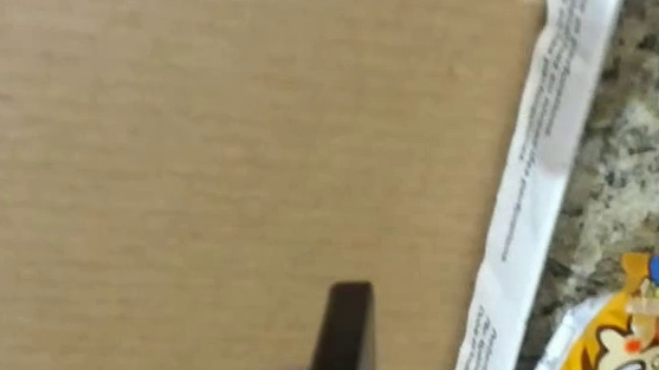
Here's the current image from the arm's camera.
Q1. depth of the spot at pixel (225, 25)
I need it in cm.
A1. 23.8

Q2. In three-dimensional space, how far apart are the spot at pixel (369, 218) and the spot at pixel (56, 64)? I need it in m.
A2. 0.096

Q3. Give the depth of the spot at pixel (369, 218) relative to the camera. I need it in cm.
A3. 26.7

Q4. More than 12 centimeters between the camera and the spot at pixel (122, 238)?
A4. yes

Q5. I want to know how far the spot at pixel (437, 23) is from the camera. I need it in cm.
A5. 24.0

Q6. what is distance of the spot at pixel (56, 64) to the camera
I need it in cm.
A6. 24.0

